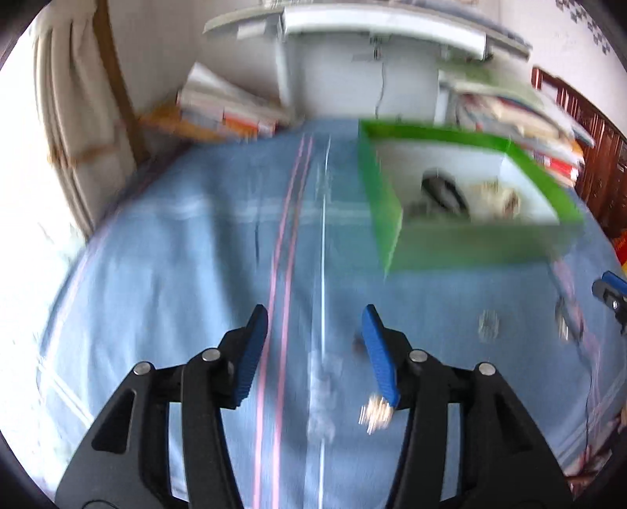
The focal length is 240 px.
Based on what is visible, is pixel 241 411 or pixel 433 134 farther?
pixel 433 134

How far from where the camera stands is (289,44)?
1.253 feet

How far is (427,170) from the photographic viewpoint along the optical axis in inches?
12.02

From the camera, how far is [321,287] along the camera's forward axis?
214 millimetres

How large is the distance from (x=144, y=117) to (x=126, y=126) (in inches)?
2.22

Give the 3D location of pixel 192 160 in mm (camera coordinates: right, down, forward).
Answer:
(-232, -170, 400)

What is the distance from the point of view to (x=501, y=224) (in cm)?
15.0

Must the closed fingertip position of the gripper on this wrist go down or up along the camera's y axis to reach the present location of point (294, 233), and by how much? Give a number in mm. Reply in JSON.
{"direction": "up", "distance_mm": 51}

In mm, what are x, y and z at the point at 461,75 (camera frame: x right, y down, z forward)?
(229, -268, 246)

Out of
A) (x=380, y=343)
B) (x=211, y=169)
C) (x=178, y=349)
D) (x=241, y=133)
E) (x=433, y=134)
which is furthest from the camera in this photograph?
(x=241, y=133)

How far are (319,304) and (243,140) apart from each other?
14.18 inches

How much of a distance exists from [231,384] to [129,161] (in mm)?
477

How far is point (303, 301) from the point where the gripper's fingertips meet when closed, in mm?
76

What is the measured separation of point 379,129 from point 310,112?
30.1cm

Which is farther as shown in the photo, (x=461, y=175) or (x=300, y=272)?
(x=461, y=175)

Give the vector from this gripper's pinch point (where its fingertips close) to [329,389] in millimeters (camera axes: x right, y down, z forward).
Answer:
(12, 69, 24)

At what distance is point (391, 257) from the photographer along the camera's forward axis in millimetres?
185

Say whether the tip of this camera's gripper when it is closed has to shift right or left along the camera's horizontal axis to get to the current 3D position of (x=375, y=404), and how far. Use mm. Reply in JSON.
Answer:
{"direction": "right", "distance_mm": 42}

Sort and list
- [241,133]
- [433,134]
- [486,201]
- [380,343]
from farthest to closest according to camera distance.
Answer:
1. [241,133]
2. [433,134]
3. [486,201]
4. [380,343]

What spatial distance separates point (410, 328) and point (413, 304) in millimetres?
23

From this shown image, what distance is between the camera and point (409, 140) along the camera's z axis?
300 mm

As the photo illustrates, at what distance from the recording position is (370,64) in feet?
1.35

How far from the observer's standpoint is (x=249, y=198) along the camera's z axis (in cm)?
30.5

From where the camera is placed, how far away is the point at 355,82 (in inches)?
17.83

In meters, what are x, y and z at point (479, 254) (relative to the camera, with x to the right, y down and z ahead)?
(0.150, 0.005, 0.180)

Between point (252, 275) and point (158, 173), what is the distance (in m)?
0.35

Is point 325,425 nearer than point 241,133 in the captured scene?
Yes
